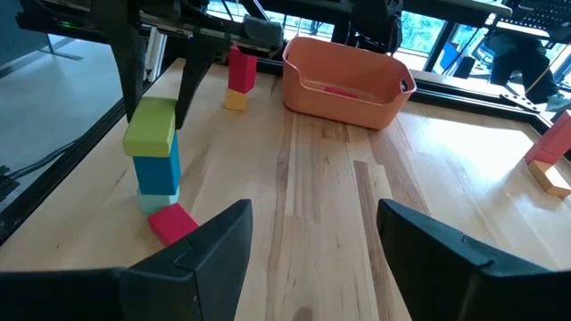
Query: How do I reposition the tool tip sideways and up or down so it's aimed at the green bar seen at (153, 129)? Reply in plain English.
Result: You'd go 112 mm left and 3 mm up.
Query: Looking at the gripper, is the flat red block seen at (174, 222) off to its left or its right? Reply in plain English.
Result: That's left.
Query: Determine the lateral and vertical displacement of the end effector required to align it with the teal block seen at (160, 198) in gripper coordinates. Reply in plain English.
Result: Aligning the claw with the teal block seen at (160, 198) in the tool frame takes 131 mm left and 69 mm down.
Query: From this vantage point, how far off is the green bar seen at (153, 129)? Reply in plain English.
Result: The depth is 212 mm.
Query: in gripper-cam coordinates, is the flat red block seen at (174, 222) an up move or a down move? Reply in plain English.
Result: Down from the camera's view.
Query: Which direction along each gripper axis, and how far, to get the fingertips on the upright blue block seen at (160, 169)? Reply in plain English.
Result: Go 120 mm left, 35 mm down and 126 mm forward.
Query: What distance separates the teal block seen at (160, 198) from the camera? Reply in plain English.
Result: I'd estimate 265 mm.
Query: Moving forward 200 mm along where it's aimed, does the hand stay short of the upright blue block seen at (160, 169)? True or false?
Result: False.
